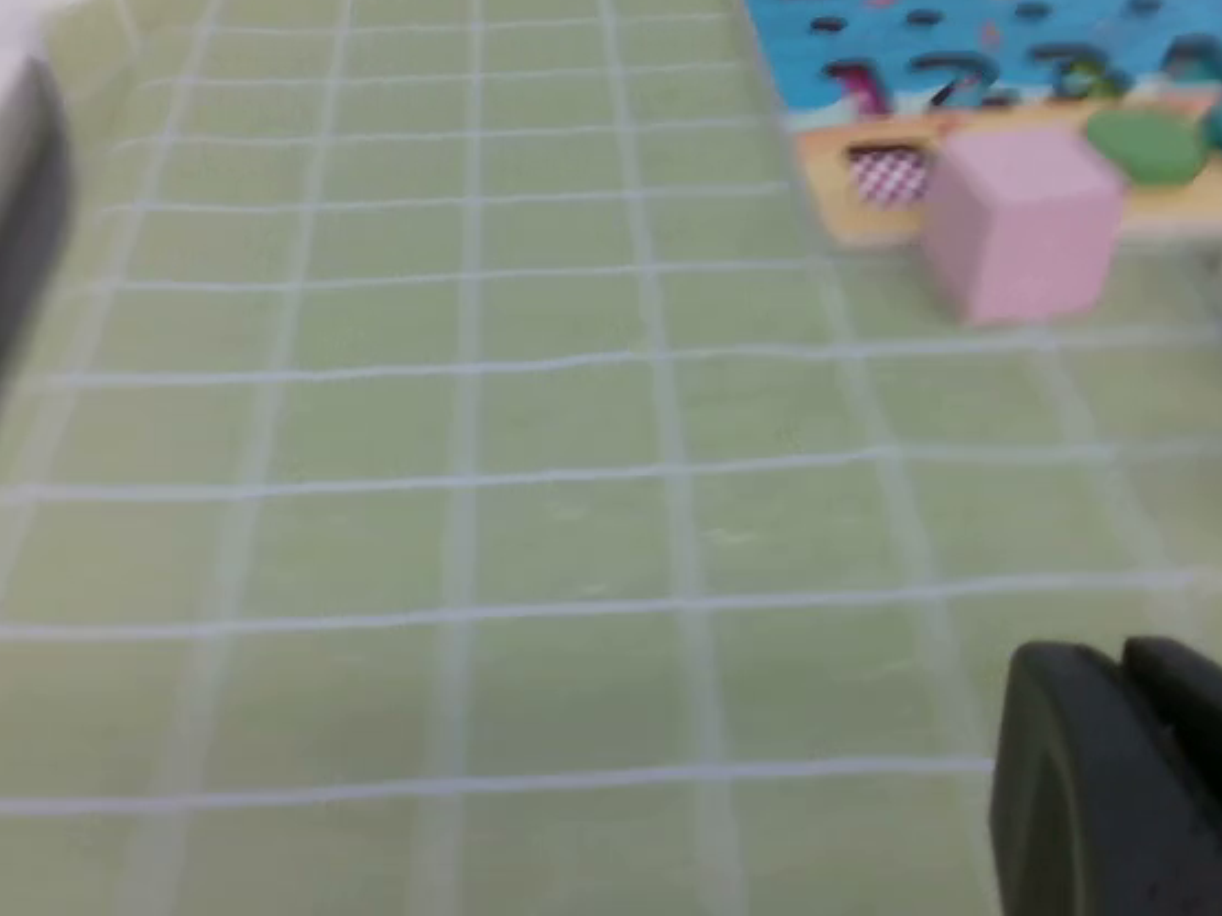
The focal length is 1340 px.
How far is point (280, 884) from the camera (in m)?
0.224
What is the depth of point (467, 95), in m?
0.444
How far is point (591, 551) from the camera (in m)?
0.284
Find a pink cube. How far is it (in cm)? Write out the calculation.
Pixel: (1022, 201)
Endpoints: (925, 225), (1117, 225)
Size in the image = 1117 − 925 = 192 px
Actual size ≈ 4.6 cm
Distance = focal length × actual size / size in the image = 1340 × 4.6 / 192 = 32.1 cm
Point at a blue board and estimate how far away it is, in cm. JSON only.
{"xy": [1018, 25], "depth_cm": 47.1}
